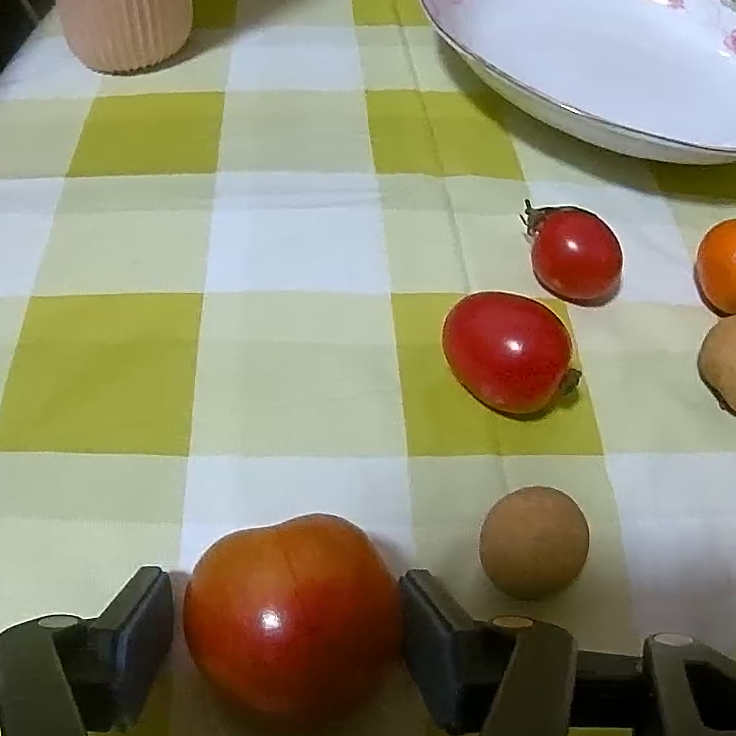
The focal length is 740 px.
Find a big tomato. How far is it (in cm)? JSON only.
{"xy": [290, 619], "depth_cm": 12.5}
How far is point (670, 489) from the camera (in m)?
0.184
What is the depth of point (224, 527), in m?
0.180
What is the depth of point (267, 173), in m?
0.252
